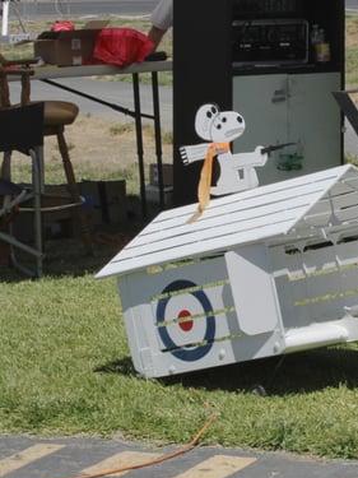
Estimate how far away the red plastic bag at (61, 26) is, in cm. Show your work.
Edges: (51, 26), (74, 26)
Physical size ~ 16.5 cm
Size in the image = 74 - 51 = 23 px
Focal length ~ 2590 px
Depth = focal length * physical size / size in the image = 2590 * 16.5 / 23 = 1858.0 cm
